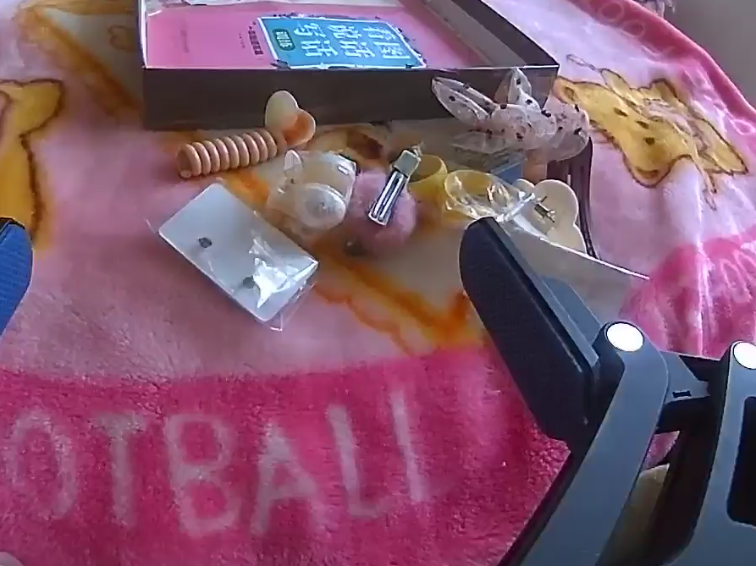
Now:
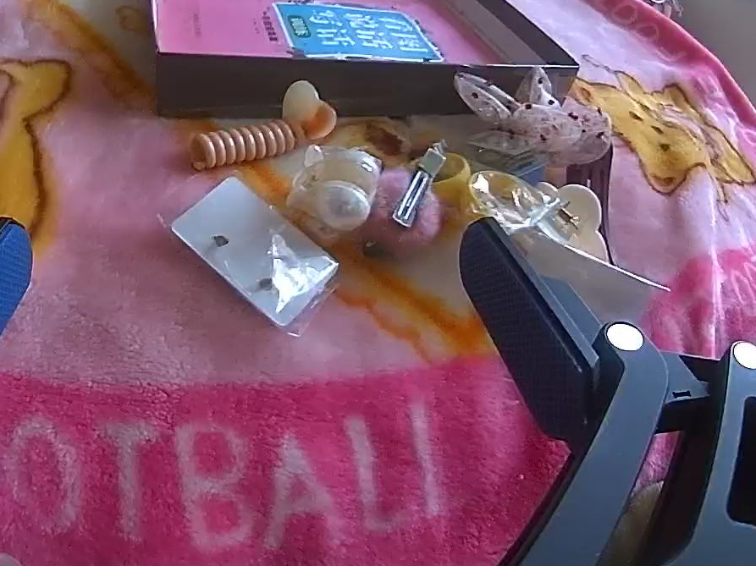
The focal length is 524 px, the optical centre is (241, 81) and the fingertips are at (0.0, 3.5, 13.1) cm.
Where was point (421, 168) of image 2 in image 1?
[396, 169]
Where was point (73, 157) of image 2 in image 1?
[66, 169]
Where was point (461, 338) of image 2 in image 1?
[441, 331]
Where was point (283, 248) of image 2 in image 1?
[264, 248]
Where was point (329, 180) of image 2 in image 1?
[307, 183]
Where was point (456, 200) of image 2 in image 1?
[433, 199]
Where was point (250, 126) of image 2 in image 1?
[233, 136]
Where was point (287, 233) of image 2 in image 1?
[268, 234]
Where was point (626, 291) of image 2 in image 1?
[607, 281]
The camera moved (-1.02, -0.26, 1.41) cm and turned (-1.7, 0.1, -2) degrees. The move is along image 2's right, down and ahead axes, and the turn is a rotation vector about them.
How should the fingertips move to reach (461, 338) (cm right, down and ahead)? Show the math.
Same point in image 1: (441, 331)
Lens distortion: too large to triangulate
Depth ≈ 19.1 cm
Right of the camera ≈ 9.5 cm
Down from the camera ≈ 11.1 cm
From the fingertips = (right, down, depth) − fingertips = (9.5, 11.1, 19.1) − (0.0, 3.5, 13.1) = (9.5, 7.6, 6.0) cm
Is that point where the fingertips would close? no
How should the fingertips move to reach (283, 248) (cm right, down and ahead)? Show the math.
Same point in image 1: (264, 248)
Lens distortion: small
With the camera's turn undone = (264, 248) rotated by (1.7, -0.1, 2) degrees = (257, 232)
Shift in x = 257 − 283 = -26 px
Pixels from centre = 257 − 241 = 16 px
Depth = (focal length × move right − pixels from centre × move ahead) / shift = (524 × (-1.02) − 16 × 1.41) / (-26) = (-534.48 − 22.56) / (-26) = -557.04 / (-26) = 21.4 cm
Right of the camera ≈ 1.8 cm
Down from the camera ≈ 7.1 cm
From the fingertips = (right, down, depth) − fingertips = (1.8, 7.1, 21.4) − (0.0, 3.5, 13.1) = (1.8, 3.6, 8.3) cm
Is that point where the fingertips would close? no
